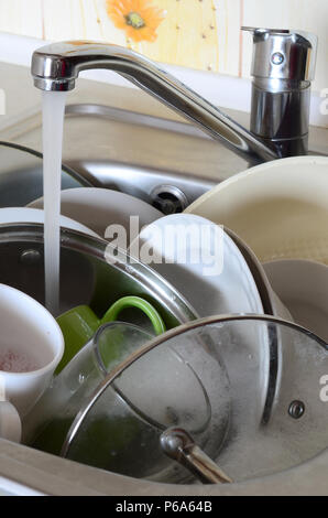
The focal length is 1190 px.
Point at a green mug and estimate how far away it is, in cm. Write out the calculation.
Location: (90, 323)
Opposite edges: (64, 336), (151, 305)
Apparent size = sqrt((151 - 64)^2 + (336 - 305)^2) = 92 px
True size ≈ 6.7 cm
Distance = focal length * true size / apparent size = 1190 * 6.7 / 92 = 86.7 cm
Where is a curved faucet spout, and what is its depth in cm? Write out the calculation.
Location: (149, 79)
Opposite edges: (43, 46), (276, 154)
Apparent size = sqrt((276 - 43)^2 + (154 - 46)^2) = 257 px
True size ≈ 20.6 cm
Distance = focal length * true size / apparent size = 1190 * 20.6 / 257 = 95.4 cm
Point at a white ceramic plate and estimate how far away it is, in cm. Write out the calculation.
Location: (198, 267)
Opposite edges: (149, 226), (262, 313)
Apparent size = sqrt((262 - 149)^2 + (313 - 226)^2) = 143 px
True size ≈ 10.9 cm
Distance = focal length * true size / apparent size = 1190 * 10.9 / 143 = 90.7 cm
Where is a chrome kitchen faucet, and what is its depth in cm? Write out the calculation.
Location: (268, 89)
Opposite edges: (32, 61), (307, 105)
Apparent size = sqrt((307 - 32)^2 + (105 - 61)^2) = 278 px
True size ≈ 23.6 cm
Distance = focal length * true size / apparent size = 1190 * 23.6 / 278 = 101.0 cm
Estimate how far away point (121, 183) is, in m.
1.168
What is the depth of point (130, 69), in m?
0.945
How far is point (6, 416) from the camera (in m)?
0.730
